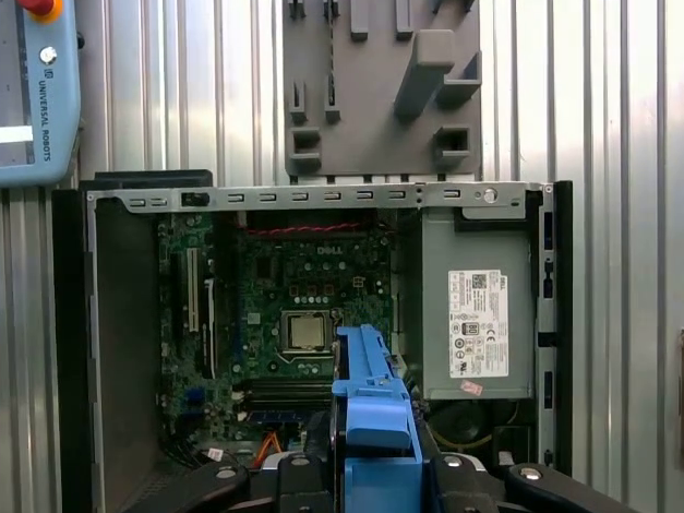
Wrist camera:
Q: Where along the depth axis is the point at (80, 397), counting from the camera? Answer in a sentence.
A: It's roughly 29.8 centimetres from the lens.
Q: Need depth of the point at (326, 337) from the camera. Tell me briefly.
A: Somewhere near 44.6 centimetres.
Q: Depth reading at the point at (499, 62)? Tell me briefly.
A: Estimated at 46.3 centimetres.
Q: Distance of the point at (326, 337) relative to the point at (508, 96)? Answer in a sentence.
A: It's about 32.2 centimetres.
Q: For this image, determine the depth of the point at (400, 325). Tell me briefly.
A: Looks like 45.2 centimetres.
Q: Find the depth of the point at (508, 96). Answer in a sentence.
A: It's about 46.3 centimetres away.
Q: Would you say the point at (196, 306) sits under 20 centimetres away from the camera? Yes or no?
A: no
